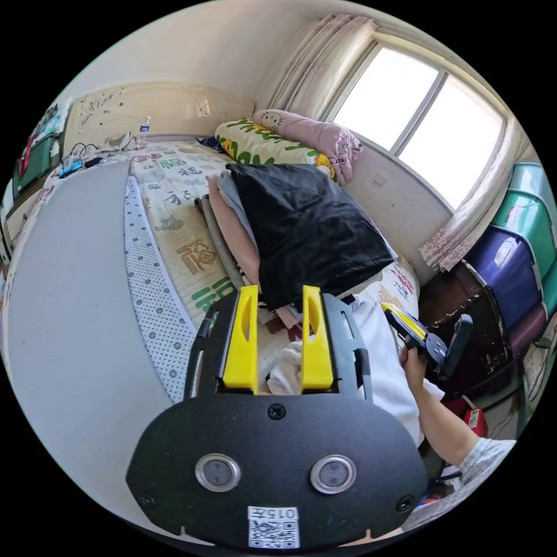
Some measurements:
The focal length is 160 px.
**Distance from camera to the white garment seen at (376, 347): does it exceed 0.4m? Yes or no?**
No.

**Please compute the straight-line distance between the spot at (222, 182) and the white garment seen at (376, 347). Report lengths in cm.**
Approx. 48.5cm.

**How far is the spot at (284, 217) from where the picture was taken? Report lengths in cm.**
Approx. 32.2cm.

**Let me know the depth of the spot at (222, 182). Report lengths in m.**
Approx. 0.349m.

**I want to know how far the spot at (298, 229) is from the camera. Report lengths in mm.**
Approx. 317mm.

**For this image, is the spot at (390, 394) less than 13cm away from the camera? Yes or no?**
No.

